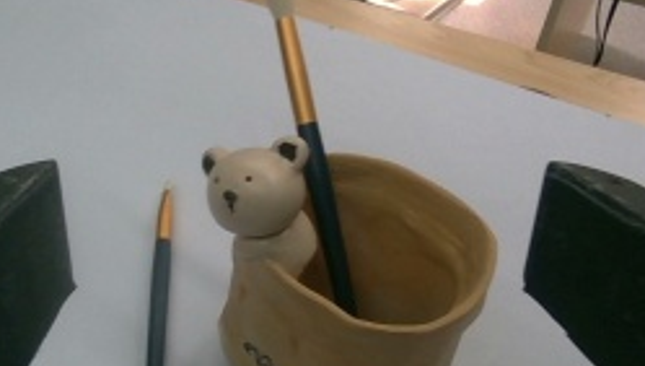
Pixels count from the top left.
Measured from the camera, the closer of the pot near (x=356, y=338) and pixel (x=185, y=151) is the pot near (x=356, y=338).
Going straight from pixel (x=635, y=195) to the pot near (x=356, y=338) covers 83 millimeters.
Pixel (x=524, y=359) lies at roughly 231 millimeters from the camera.
The camera depth at pixel (x=104, y=29) is 424 millimeters.
The camera depth at pixel (x=172, y=112) is 345 millimeters.
In this image, the depth of pixel (x=641, y=105) is roughly 420 millimeters.
Comparing how far pixel (x=635, y=195) and pixel (x=369, y=354) are from the camera, the nearer is pixel (x=635, y=195).
